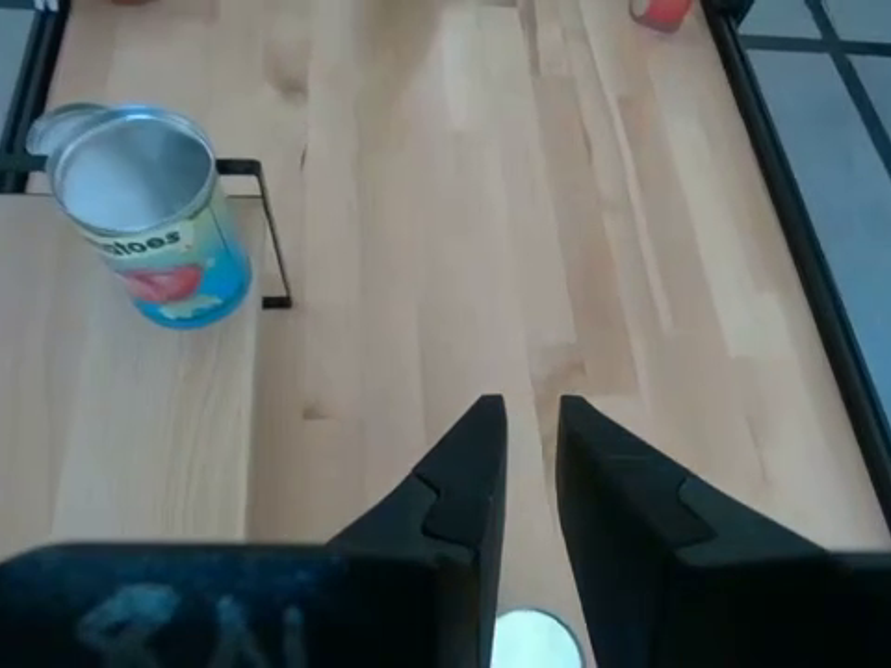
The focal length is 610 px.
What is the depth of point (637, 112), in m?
0.663
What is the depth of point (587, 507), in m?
0.086
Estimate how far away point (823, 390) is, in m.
0.551
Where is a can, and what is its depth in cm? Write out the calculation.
Pixel: (130, 158)
Edges: (88, 241), (216, 169)
Size in the image = √((216 − 88)² + (241 − 169)²) = 147 px
Physical size ≈ 6.0 cm
Distance from the camera = focal length × physical size / size in the image = 610 × 6.0 / 147 = 24.9 cm
